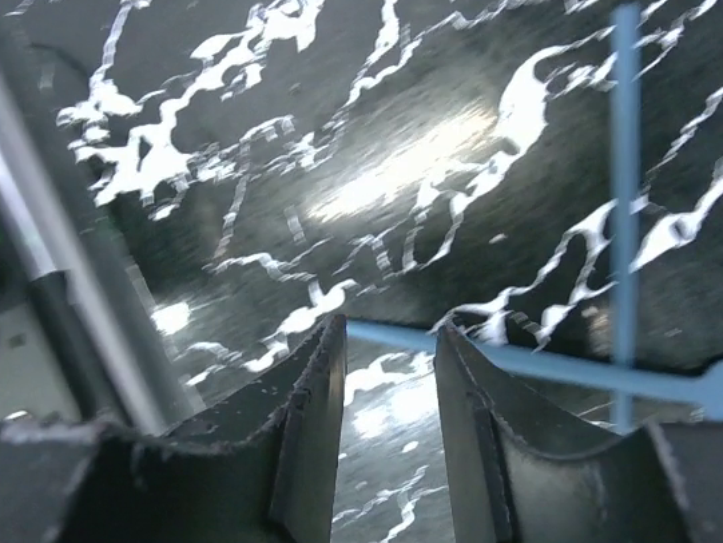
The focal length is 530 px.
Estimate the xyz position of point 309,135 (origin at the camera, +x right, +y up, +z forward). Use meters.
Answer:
(-0.020, 0.052, 0.202)

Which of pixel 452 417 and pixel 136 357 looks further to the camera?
pixel 136 357

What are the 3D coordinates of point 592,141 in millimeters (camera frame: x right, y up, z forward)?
(76, 43, 166)

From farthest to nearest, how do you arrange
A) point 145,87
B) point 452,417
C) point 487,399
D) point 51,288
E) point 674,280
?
point 51,288, point 145,87, point 674,280, point 452,417, point 487,399

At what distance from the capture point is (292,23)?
0.657ft

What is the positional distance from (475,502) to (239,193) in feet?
0.54

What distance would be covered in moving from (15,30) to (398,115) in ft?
0.63

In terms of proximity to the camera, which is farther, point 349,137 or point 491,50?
point 349,137

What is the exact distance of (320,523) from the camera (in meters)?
0.11

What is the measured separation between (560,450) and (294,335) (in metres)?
0.16

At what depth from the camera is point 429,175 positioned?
0.612ft

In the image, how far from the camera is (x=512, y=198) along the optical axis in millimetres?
177

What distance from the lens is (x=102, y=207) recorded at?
0.24 m

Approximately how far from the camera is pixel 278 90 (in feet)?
0.67

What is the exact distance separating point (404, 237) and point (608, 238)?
7.0 cm

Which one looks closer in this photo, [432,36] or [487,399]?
[487,399]

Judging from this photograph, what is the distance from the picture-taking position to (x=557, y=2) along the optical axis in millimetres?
166

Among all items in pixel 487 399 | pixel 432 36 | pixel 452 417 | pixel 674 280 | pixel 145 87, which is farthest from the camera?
pixel 145 87

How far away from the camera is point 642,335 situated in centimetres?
16.6

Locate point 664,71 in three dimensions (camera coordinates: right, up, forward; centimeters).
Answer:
(9.5, 6.3, 15.7)

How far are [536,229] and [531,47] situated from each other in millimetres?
61

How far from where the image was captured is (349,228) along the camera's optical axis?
199mm

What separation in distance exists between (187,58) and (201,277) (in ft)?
0.30
